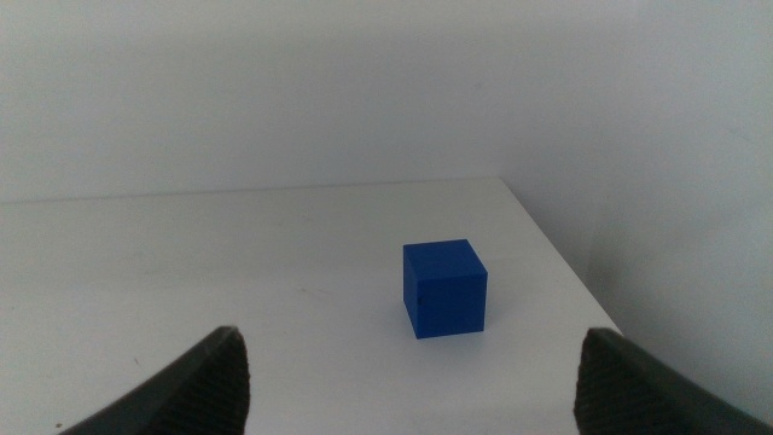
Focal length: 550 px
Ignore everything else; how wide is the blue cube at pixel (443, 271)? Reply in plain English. The blue cube at pixel (443, 271) has a width of 6.2 centimetres.
